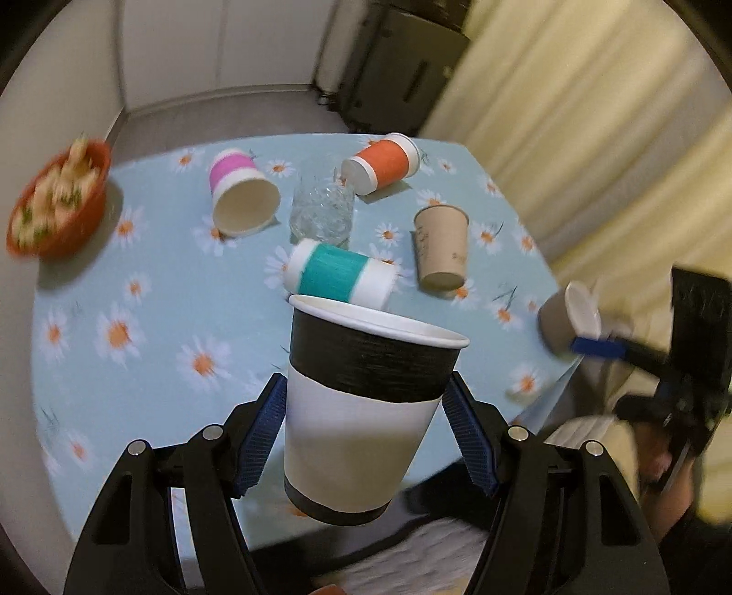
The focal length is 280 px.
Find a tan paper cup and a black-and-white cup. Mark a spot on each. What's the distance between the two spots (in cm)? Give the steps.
Tan paper cup: at (440, 238), depth ≈ 30.2 cm
Black-and-white cup: at (369, 375), depth ≈ 8.1 cm
Difference across the image ≈ 12.6 cm
Depth difference = 30.2 - 8.1 = 22.1 cm
Total distance = sqrt(difference across the image^2 + depth difference^2) = sqrt(12.6^2 + 22.1^2) = 25.4 cm
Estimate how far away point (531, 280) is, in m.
0.415
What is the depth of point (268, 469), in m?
0.205
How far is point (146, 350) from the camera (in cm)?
20.6
